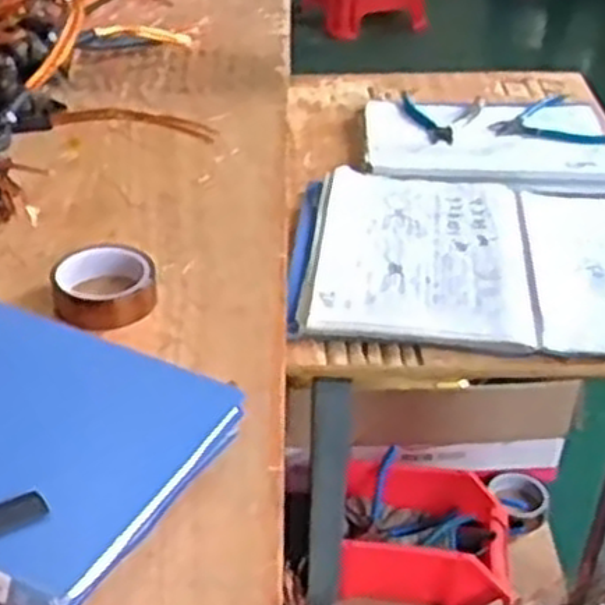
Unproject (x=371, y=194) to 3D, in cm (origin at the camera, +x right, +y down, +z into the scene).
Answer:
(7.9, -12.4, 113.0)

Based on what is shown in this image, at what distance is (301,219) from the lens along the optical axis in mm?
1065

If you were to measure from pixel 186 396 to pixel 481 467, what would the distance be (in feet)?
2.659

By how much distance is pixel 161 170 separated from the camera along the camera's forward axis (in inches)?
42.29

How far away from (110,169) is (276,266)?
0.274 m

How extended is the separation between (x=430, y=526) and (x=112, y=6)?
3.045ft

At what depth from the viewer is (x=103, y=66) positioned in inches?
51.94

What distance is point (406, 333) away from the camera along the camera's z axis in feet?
3.041

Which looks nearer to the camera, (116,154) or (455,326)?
(455,326)

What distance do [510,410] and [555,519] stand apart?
0.175 meters

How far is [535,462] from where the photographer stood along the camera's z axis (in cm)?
140.5

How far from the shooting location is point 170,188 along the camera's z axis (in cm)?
103.9

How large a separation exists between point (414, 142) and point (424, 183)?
0.096 m

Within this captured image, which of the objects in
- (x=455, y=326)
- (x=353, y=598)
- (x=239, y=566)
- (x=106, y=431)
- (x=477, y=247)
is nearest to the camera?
(x=239, y=566)

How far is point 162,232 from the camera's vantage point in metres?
0.973

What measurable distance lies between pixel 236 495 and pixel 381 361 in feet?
0.895

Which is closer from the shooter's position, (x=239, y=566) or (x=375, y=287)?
(x=239, y=566)

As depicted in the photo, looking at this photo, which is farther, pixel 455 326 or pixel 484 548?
pixel 484 548

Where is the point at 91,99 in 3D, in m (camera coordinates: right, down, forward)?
(-0.265, -0.253, 1.222)

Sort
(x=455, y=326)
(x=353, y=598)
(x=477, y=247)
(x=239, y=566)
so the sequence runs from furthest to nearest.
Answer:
(x=353, y=598) > (x=477, y=247) > (x=455, y=326) > (x=239, y=566)

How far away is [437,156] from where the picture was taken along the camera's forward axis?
4.000 feet

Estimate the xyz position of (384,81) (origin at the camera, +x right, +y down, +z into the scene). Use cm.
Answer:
(11.8, -32.1, 143.9)

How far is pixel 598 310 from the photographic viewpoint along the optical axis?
0.986 metres
